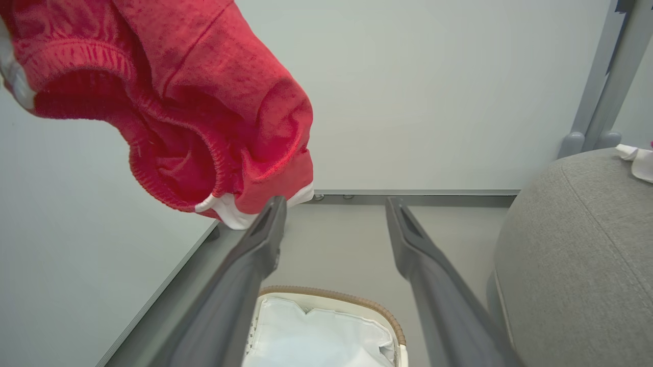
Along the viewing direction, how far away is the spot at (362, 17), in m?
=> I'd estimate 0.494 meters.
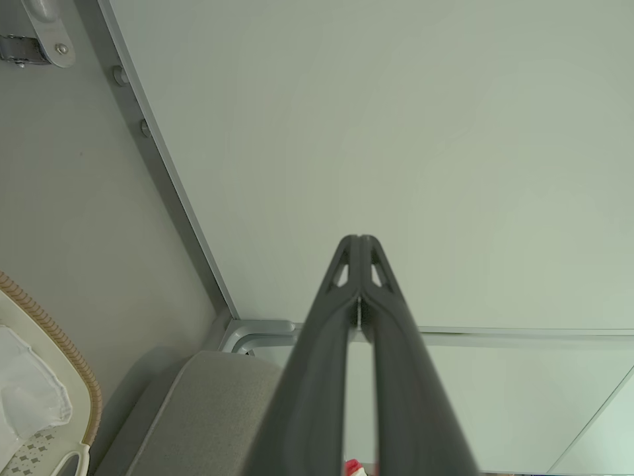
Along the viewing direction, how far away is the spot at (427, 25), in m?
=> I'd estimate 0.432 meters.
